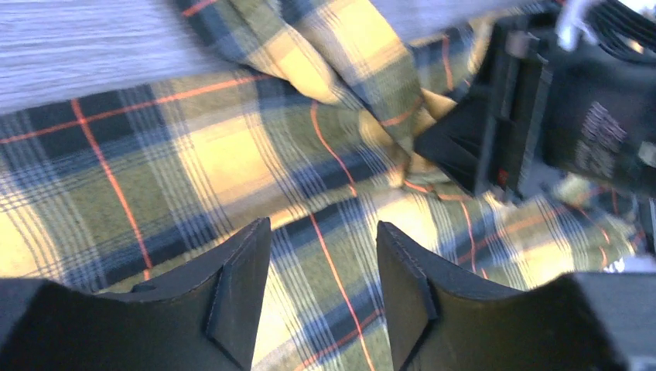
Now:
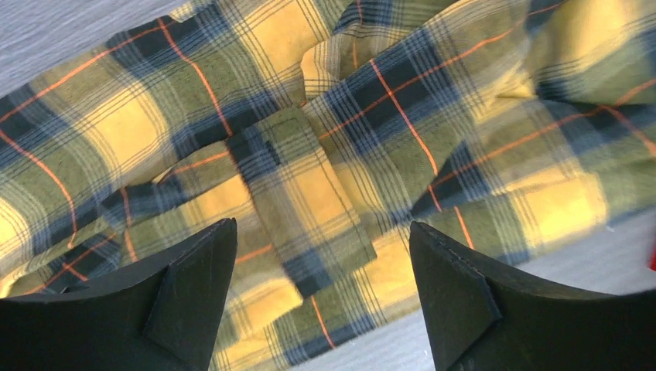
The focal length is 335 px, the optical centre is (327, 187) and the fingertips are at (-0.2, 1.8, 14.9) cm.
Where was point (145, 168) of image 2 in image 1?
[256, 202]
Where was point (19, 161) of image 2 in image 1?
[90, 171]
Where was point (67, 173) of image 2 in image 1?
[141, 195]
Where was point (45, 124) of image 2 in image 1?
[145, 132]
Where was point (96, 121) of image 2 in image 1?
[198, 142]
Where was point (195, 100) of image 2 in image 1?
[309, 144]
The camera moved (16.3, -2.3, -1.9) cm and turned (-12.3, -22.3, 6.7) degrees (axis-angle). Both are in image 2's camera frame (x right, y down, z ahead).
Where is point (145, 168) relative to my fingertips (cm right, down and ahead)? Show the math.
Same point in image 1: (256, 202)
Lens distortion: small
Corrected for the turn = (256, 202) rotated by (12.3, 22.3, -6.7) degrees = (386, 129)
Parallax in x = 386 - 145 = 241 px
Pixels from centre = 386 - 327 = 59 px
Depth = (focal length × move right - pixels from centre × move ahead) / parallax = (335 × 16.3 - 59 × (-1.9)) / 241 = (5460.5 - (-112.1)) / 241 = 5572.6 / 241 = 23.1 cm
Right of the camera = (x - centre x) × depth / focal length = (145 - 327) × 23.1 / 335 = -12.5 cm
Down from the camera = (y - centre y) × depth / focal length = (168 - 187) × 23.1 / 335 = -1.3 cm
Offset = (right, down, depth) - fingertips = (-12.5, -1.3, 23.1) - (-0.2, 1.8, 14.9) = (-12.3, -3.1, 8.2) cm
Between the fingers? no
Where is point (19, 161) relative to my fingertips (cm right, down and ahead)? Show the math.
Same point in image 1: (90, 171)
Lens distortion: small
Corrected for the turn = (90, 171) rotated by (12.3, 22.3, -6.7) degrees = (243, 122)
Parallax in x = 243 - 19 = 224 px
Pixels from centre = 243 - 327 = -84 px
Depth = (focal length × move right - pixels from centre × move ahead) / parallax = (335 × 16.3 - (-84) × (-1.9)) / 224 = (5460.5 - 159.6) / 224 = 5300.9 / 224 = 23.7 cm
Right of the camera ≈ -22.1 cm
Down from the camera ≈ -1.9 cm
Offset = (right, down, depth) - fingertips = (-22.1, -1.9, 23.7) - (-0.2, 1.8, 14.9) = (-21.9, -3.7, 8.8) cm
Between the fingers? no
